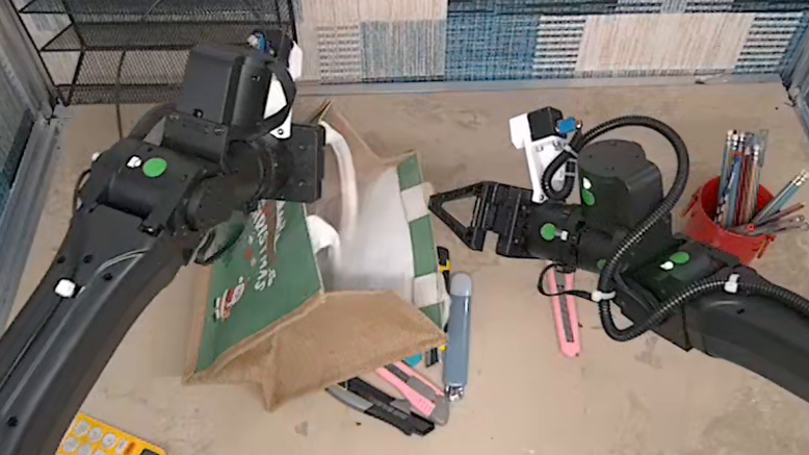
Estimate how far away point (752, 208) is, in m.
0.968
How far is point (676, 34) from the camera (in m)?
1.213
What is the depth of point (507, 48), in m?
1.228
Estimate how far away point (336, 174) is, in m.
0.854
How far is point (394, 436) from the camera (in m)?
0.884
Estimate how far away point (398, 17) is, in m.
1.183
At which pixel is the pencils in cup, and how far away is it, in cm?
(741, 154), 94.8 cm
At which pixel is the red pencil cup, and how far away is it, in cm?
(704, 215), 93.5 cm
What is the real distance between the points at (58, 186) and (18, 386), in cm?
74.8
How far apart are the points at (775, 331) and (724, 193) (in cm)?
43.4
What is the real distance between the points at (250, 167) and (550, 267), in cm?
31.3
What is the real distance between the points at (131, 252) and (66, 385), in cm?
8.4
